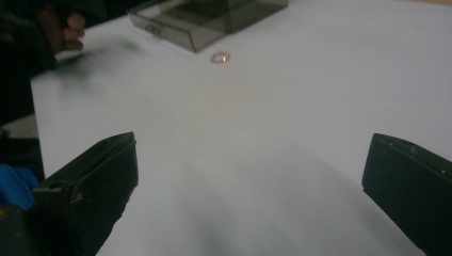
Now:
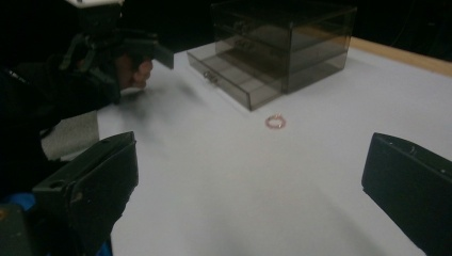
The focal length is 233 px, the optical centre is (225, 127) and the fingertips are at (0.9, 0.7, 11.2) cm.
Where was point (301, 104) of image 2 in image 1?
[246, 40]
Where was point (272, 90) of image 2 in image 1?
[216, 32]
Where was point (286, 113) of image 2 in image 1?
[231, 49]
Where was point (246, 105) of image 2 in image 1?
[191, 48]
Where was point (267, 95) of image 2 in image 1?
[211, 38]
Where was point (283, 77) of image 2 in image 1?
[224, 15]
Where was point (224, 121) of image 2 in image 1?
[169, 65]
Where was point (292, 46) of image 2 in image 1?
out of view
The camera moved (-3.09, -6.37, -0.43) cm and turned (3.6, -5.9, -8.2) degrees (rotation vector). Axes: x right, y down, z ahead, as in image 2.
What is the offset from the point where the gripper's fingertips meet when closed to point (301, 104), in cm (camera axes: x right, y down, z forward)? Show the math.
Same point in image 1: (246, 40)
Lens distortion: small
Without the rotation = (246, 40) rotated by (-3.6, 5.9, 8.2) degrees = (281, 60)
Disparity in y = 60 − 104 = -44 px
Pixels from centre = 60 − 127 = -67 px
Depth = (focal length × move down − pixels from centre × move ahead) ÷ disparity = (233 × (-6.37) − (-67) × (-0.43)) ÷ (-44) = (-1484.21 − 28.81) ÷ (-44) = -1513.02 ÷ (-44) = 34.4 cm
Right of the camera = (x − centre x) × depth ÷ focal length = (301 − 225) × 34.4 ÷ 233 = 11.2 cm
Down from the camera = (y − centre y) × depth ÷ focal length = (104 − 127) × 34.4 ÷ 233 = -3.4 cm
Offset = (right, down, depth) − fingertips = (11.2, -3.4, 34.4) − (0.9, 0.7, 11.2) = (10.3, -4.1, 23.2) cm
If I closed now, would that point be between the fingertips? no
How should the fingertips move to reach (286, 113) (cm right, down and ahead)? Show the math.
Same point in image 1: (231, 49)
Lens distortion: small
Without the rotation = (231, 49) rotated by (-3.6, 5.9, 8.2) degrees = (265, 68)
Disparity in y = 68 − 113 = -45 px
Pixels from centre = 68 − 127 = -59 px
Depth = (focal length × move down − pixels from centre × move ahead) ÷ disparity = (233 × (-6.37) − (-59) × (-0.43)) ÷ (-45) = (-1484.21 − 25.37) ÷ (-45) = -1509.58 ÷ (-45) = 33.5 cm
Right of the camera = (x − centre x) × depth ÷ focal length = (286 − 225) × 33.5 ÷ 233 = 8.8 cm
Down from the camera = (y − centre y) × depth ÷ focal length = (113 − 127) × 33.5 ÷ 233 = -2.0 cm
Offset = (right, down, depth) − fingertips = (8.8, -2.0, 33.5) − (0.9, 0.7, 11.2) = (7.9, -2.7, 22.3) cm
If I closed now, would that point be between the fingertips? no
